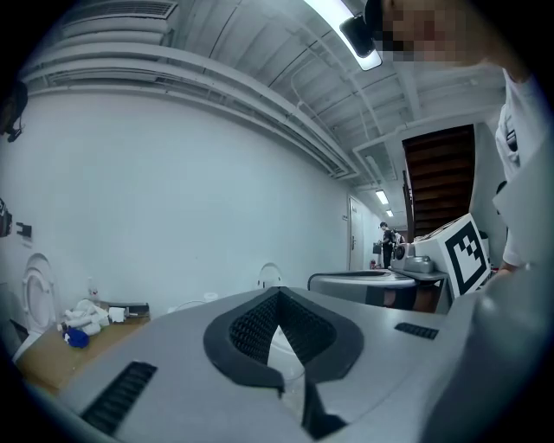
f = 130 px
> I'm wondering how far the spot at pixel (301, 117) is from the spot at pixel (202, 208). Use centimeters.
The distance is about 140.5 cm.
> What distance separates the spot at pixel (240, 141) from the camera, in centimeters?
Looks like 128.8 cm.
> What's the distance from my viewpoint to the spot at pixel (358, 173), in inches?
About 87.0 in from the camera.
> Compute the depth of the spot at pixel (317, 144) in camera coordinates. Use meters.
I'd say 1.614 m.
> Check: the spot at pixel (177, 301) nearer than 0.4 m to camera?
no
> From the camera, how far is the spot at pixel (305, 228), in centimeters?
Approximately 178.8 cm.
